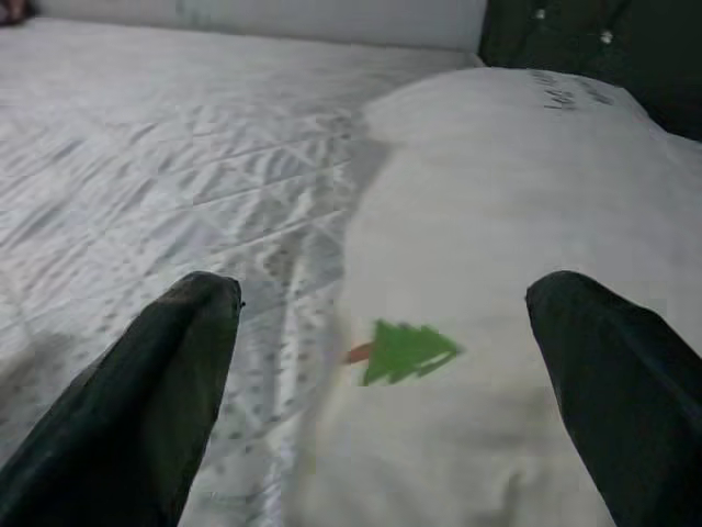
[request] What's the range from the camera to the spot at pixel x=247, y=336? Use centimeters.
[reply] approximately 36.3 cm
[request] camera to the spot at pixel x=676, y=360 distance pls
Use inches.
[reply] approximately 2.5 in
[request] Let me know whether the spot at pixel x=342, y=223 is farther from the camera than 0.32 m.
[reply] yes
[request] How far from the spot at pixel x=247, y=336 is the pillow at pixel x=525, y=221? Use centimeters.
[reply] approximately 23.2 cm
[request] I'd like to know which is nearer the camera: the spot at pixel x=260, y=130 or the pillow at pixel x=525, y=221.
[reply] the pillow at pixel x=525, y=221
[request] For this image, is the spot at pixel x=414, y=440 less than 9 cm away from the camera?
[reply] no
